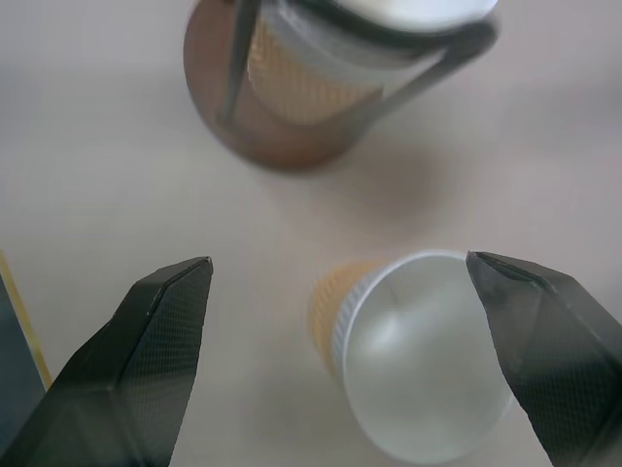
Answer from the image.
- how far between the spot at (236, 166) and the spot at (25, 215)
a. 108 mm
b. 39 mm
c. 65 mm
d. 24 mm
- a. 108 mm
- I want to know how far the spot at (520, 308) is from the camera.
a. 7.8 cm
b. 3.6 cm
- a. 7.8 cm
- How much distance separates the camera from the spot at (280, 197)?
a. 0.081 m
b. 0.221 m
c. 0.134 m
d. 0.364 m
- b. 0.221 m
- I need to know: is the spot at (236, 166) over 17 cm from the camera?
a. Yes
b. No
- a. Yes
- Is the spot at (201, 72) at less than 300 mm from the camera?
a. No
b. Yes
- b. Yes
